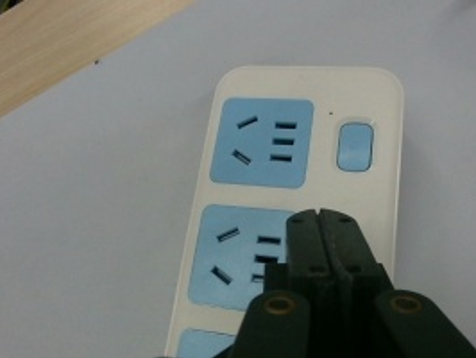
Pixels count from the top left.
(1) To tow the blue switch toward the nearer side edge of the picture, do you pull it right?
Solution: Yes
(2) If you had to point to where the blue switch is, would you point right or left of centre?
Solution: Right
